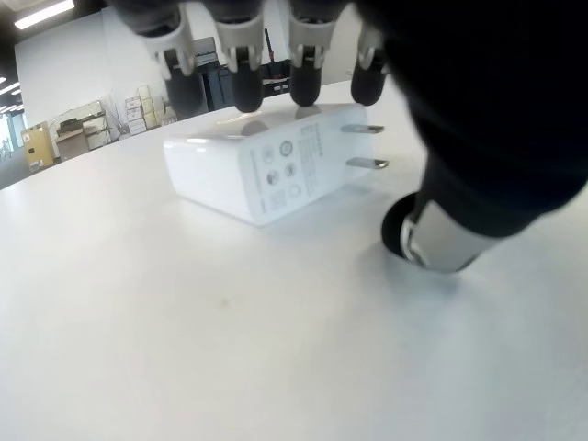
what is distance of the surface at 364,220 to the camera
approximately 113 mm
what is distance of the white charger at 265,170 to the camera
approximately 117 mm
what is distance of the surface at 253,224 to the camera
approximately 125 mm
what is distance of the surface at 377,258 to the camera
approximately 93 mm
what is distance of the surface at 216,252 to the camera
approximately 112 mm
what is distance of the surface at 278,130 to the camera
approximately 116 mm
